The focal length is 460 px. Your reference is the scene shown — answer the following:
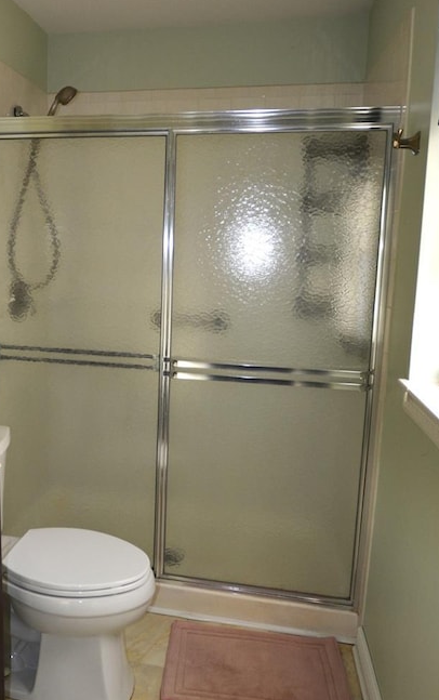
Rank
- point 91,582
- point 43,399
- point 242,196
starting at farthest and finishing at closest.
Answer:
point 43,399
point 242,196
point 91,582

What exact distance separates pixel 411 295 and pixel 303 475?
2.84 feet

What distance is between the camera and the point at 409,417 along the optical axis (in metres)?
1.37

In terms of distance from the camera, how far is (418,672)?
120cm

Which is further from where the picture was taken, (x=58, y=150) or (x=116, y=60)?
(x=116, y=60)

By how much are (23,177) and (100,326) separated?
67 cm

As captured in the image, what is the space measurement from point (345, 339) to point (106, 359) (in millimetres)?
964

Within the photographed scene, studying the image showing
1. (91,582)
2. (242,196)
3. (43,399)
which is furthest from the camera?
(43,399)

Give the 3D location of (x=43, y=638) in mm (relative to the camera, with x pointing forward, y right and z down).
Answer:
(1558, -572, 929)

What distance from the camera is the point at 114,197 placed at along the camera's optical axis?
5.86ft

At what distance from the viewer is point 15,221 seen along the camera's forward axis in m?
1.85

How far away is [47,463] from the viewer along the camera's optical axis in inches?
81.1

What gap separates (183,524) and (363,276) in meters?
1.25

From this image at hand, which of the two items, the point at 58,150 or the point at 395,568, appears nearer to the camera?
the point at 395,568

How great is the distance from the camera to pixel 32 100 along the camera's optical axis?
2116 millimetres

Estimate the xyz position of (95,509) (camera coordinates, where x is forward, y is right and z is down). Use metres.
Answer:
(2.06, -0.54, 0.68)

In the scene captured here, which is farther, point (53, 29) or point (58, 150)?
point (53, 29)

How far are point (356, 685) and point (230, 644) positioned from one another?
459mm

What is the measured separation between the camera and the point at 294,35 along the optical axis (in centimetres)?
202

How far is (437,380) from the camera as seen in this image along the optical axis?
51.6 inches

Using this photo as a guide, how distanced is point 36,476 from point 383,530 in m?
1.43

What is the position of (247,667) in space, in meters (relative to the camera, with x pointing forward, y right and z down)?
(1.74, 0.10, 1.13)

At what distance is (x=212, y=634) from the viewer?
189 centimetres
